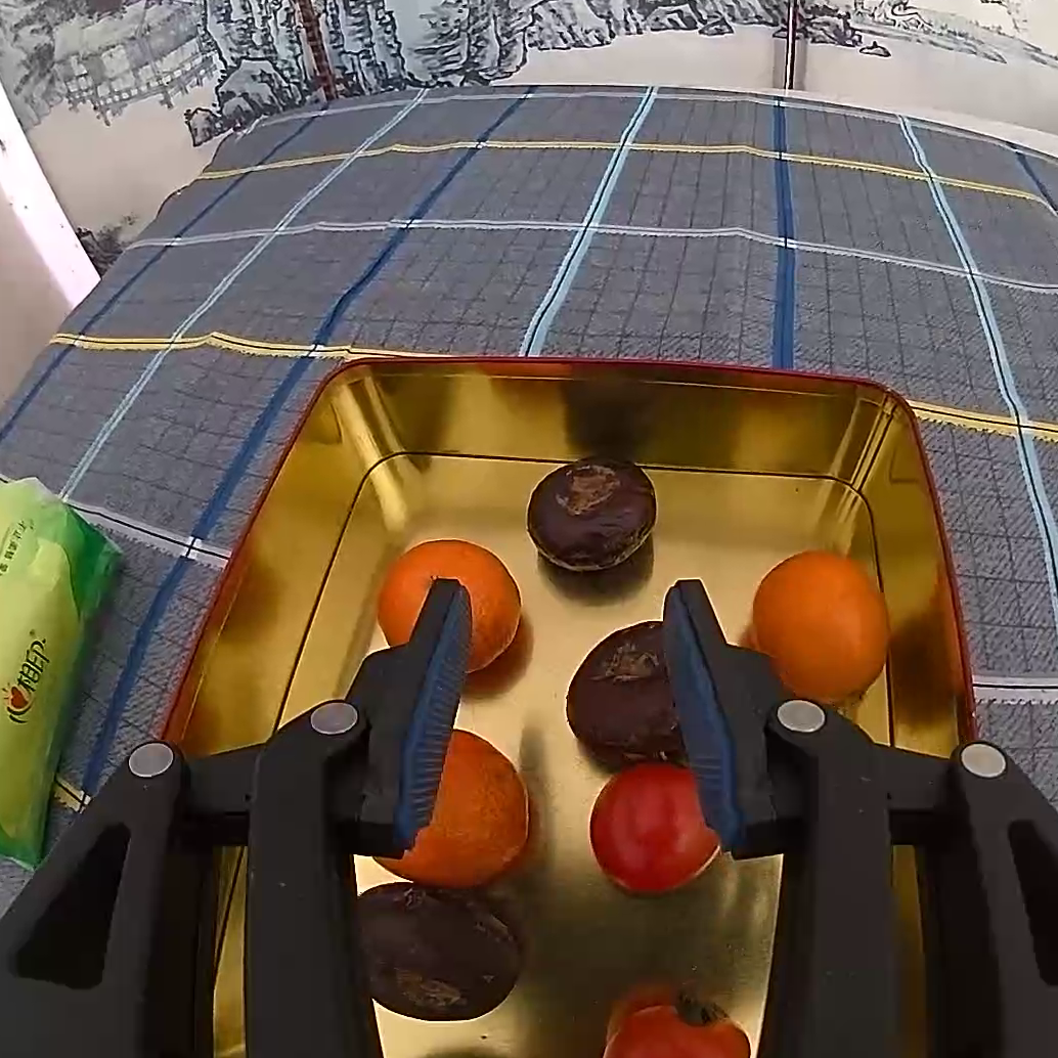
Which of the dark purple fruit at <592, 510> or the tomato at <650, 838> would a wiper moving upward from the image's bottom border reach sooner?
The tomato
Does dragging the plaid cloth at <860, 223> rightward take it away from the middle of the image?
Yes
